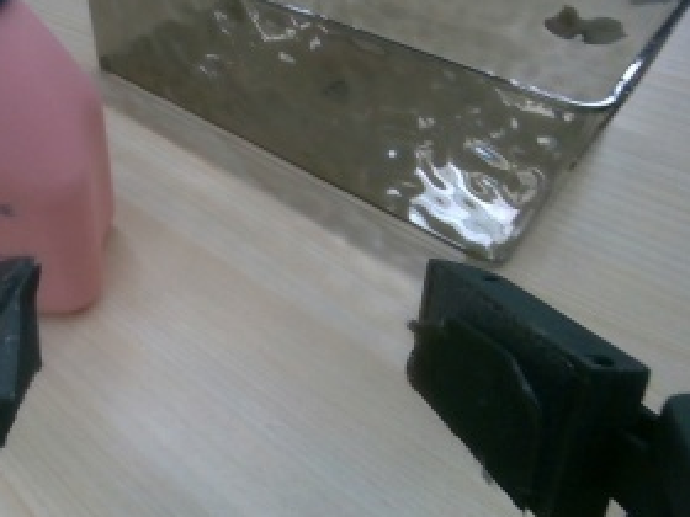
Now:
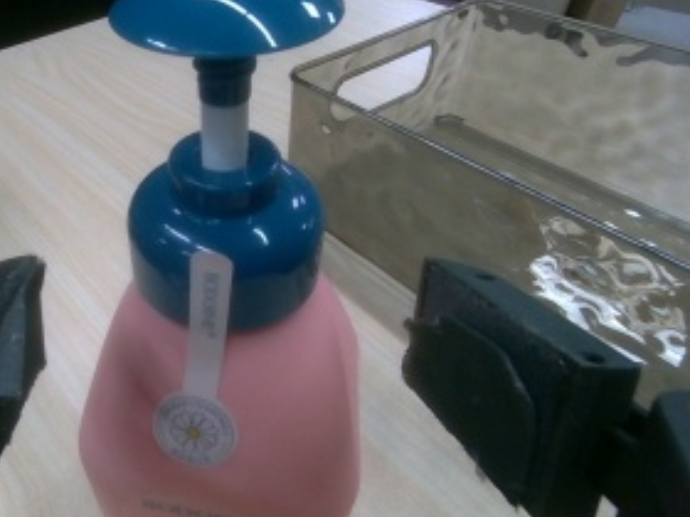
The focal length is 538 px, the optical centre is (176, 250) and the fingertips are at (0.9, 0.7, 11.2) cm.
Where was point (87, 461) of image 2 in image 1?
out of view
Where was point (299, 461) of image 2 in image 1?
[21, 135]
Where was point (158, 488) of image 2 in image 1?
out of view
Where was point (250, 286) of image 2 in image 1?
out of view
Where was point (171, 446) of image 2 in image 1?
out of view
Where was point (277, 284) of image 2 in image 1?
out of view
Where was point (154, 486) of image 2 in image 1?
out of view
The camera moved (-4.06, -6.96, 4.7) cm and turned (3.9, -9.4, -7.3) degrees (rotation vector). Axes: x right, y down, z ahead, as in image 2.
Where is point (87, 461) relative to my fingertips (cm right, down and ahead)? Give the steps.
In image 1: out of view, so can't triangulate
Depth by eye ≈ 13.0 cm
Right of the camera = (x - centre x) · depth / focal length = (87 - 176) · 13.0 / 538 = -2.2 cm
Down from the camera = (y - centre y) · depth / focal length = (461 - 250) · 13.0 / 538 = 5.1 cm
Offset = (right, down, depth) - fingertips = (-2.2, 5.1, 13.0) - (0.9, 0.7, 11.2) = (-3.1, 4.4, 1.8) cm
Between the fingers? no
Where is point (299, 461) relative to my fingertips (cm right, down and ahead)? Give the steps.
In image 1: (21, 135)
Lens distortion: small
Corrected for the turn = (21, 135) rotated by (-3.9, 9.4, 7.3) degrees = (127, 163)
Shift in y = 163 - 461 = -298 px
Pixels from centre = 163 - 250 = -87 px
Depth = (focal length · move down - pixels from centre · move ahead) / shift = (538 · (-6.96) - (-87) · 4.7) / (-298) = (-3744.48 - (-408.9)) / (-298) = -3335.58 / (-298) = 11.2 cm
Right of the camera = (x - centre x) · depth / focal length = (299 - 176) · 11.2 / 538 = 2.6 cm
Down from the camera = (y - centre y) · depth / focal length = (461 - 250) · 11.2 / 538 = 4.4 cm
Offset = (right, down, depth) - fingertips = (2.6, 4.4, 11.2) - (0.9, 0.7, 11.2) = (1.7, 3.7, 0.0) cm
Between the fingers? no
